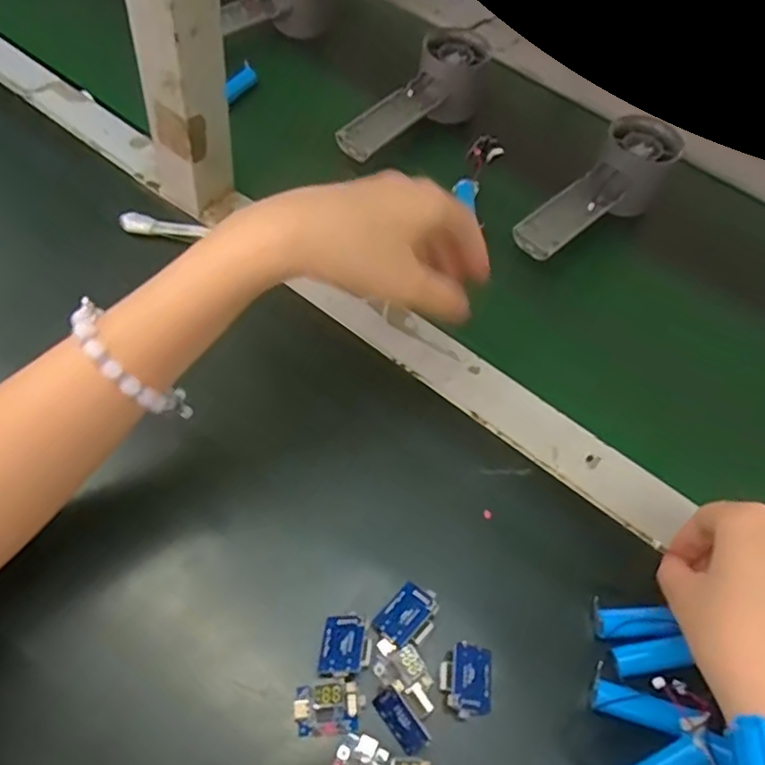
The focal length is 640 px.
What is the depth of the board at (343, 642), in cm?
31.5
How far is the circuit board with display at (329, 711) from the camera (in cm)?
30.2
